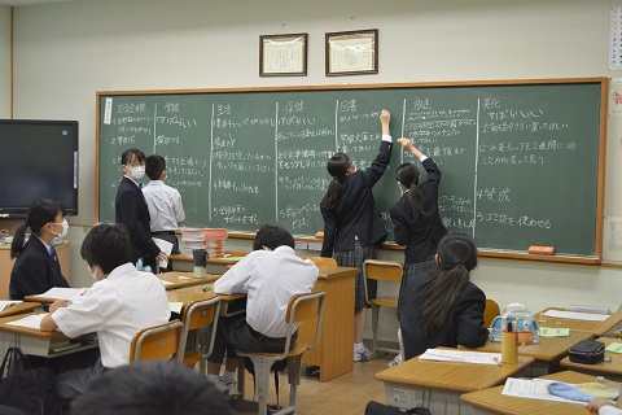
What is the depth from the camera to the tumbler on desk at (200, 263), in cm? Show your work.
Edges: (199, 248), (200, 278)
Real size parallel to the image plane ≈ 20.4 cm
Size in pixels = √((200 − 199)² + (278 − 248)²) = 30 px
Focal length ≈ 820 px
Depth = focal length × real size / size in pixels = 820 × 20.4 / 30 = 557.6 cm
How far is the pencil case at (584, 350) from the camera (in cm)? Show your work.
Edges: (568, 351), (605, 351)
Real size parallel to the image plane ≈ 16.0 cm
Size in pixels = 605 − 568 = 37 px
Depth = focal length × real size / size in pixels = 820 × 16.0 / 37 = 354.6 cm
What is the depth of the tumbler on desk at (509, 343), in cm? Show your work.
Edges: (509, 321), (509, 364)
Real size parallel to the image plane ≈ 18.2 cm
Size in pixels = 364 − 321 = 43 px
Depth = focal length × real size / size in pixels = 820 × 18.2 / 43 = 347.1 cm
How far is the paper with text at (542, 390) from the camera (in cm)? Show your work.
Edges: (501, 393), (584, 402)
Real size parallel to the image plane ≈ 30.5 cm
Size in pixels = √((584 − 501)² + (402 − 393)²) = 83 px
Depth = focal length × real size / size in pixels = 820 × 30.5 / 83 = 301.3 cm
